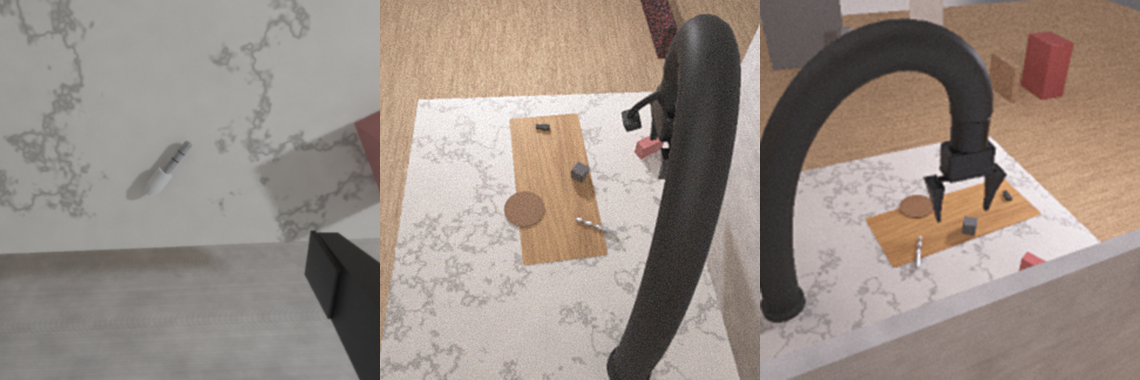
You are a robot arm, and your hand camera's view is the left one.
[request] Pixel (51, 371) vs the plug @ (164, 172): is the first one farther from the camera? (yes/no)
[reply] Yes
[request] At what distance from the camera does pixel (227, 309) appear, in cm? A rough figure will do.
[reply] 63
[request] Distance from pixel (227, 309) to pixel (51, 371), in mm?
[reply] 255
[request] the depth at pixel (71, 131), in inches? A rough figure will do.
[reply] 12
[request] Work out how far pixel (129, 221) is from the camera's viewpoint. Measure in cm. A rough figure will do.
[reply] 35
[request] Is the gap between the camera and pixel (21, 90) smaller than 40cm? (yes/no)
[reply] Yes
